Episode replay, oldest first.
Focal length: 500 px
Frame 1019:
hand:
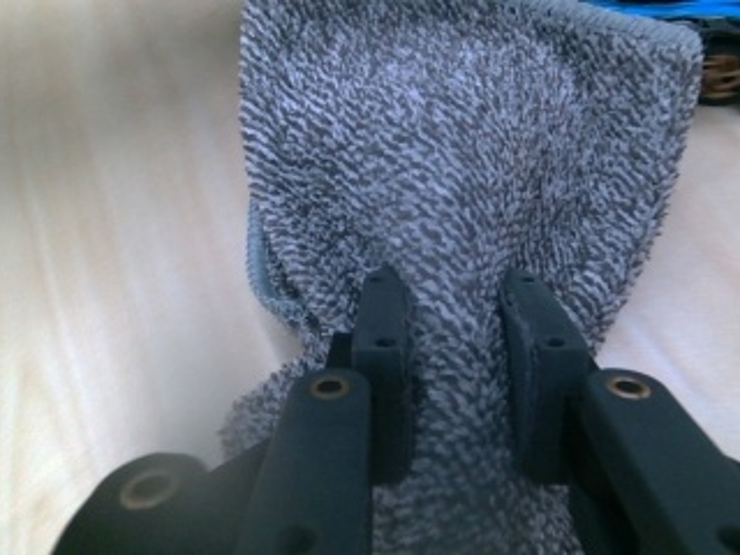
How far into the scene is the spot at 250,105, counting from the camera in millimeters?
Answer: 116
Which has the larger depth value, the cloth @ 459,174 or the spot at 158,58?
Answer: spot at 158,58
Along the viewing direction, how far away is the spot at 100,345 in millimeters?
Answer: 160
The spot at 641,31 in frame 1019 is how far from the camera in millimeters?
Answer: 104
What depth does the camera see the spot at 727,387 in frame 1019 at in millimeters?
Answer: 113
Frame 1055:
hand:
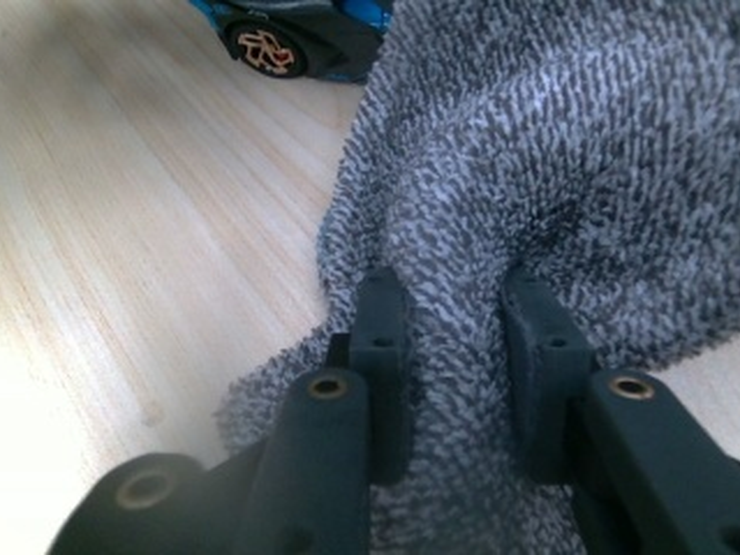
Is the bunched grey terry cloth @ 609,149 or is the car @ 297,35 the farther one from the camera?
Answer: car
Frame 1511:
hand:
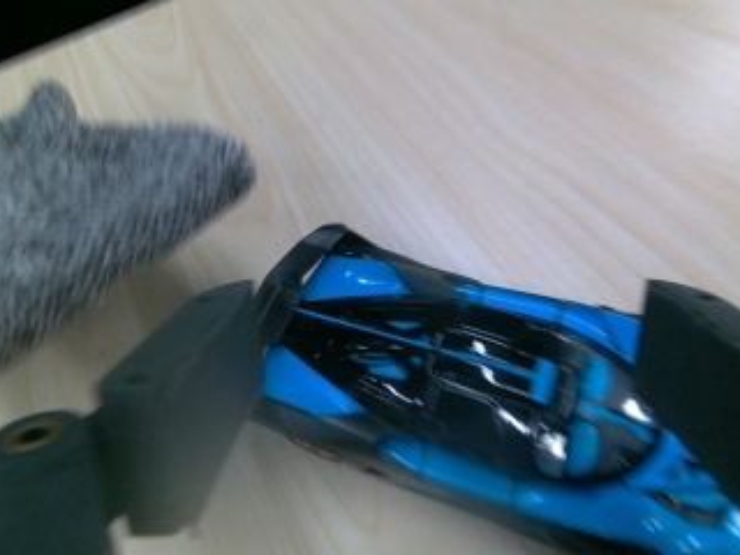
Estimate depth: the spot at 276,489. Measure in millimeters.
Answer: 160
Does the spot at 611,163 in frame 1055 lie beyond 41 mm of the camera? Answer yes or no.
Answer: yes
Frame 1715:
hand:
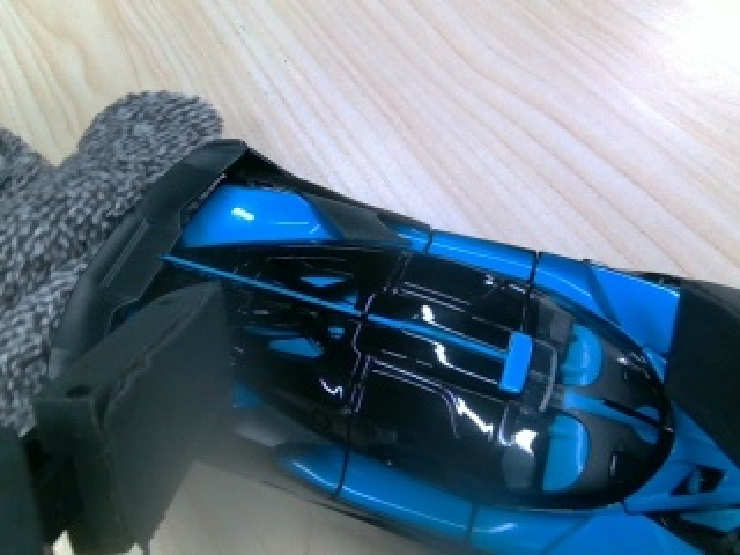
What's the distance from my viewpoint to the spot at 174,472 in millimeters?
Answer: 71
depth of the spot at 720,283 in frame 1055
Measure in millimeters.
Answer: 84
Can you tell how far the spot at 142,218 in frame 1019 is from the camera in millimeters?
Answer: 178
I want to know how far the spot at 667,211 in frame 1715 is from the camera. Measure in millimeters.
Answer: 140
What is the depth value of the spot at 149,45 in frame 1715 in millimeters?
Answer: 202
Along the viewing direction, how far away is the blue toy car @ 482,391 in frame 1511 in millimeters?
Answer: 131
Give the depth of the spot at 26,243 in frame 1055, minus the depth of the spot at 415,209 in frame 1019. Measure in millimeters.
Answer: 54
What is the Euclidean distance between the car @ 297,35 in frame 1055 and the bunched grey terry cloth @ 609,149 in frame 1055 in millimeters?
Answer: 92
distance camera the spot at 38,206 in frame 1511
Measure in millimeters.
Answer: 132
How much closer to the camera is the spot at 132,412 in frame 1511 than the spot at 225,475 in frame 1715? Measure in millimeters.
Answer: 55
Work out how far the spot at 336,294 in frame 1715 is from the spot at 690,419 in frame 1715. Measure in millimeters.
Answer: 67
